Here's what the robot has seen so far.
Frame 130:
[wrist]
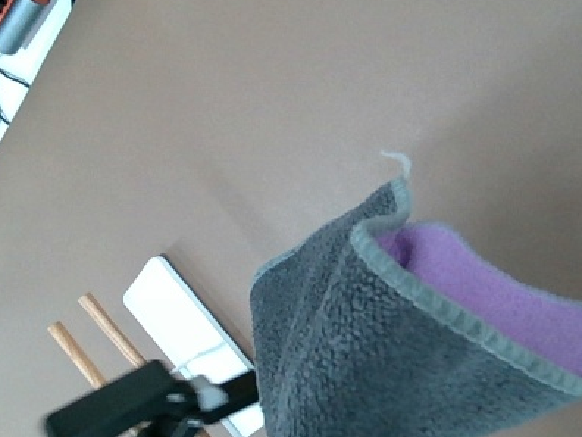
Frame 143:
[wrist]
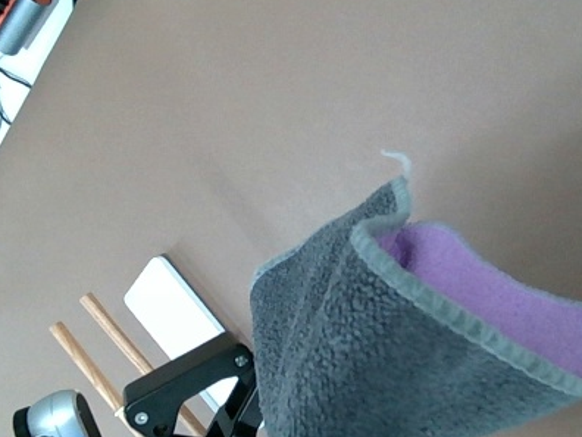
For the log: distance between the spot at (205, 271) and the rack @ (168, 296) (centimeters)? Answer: 6.7 cm
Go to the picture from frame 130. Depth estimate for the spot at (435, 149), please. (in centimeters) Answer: 47.1 cm
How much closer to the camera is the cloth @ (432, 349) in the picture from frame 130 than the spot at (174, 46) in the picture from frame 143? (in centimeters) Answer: 48.3 cm
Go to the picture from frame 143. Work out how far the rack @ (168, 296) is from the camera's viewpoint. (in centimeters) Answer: 69.1 cm
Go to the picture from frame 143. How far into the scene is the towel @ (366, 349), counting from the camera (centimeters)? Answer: 11.5 cm
